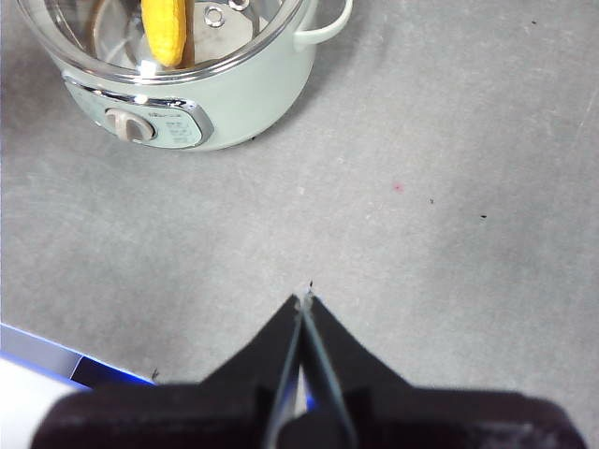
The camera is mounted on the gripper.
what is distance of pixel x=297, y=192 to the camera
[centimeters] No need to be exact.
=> 43 cm
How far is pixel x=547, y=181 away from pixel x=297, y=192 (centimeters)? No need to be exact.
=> 26 cm
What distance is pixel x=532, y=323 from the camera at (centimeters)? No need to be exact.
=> 40 cm
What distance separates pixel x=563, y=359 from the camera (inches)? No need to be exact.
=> 15 in
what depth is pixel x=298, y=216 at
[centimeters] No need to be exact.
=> 43 cm
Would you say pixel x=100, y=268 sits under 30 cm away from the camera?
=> No
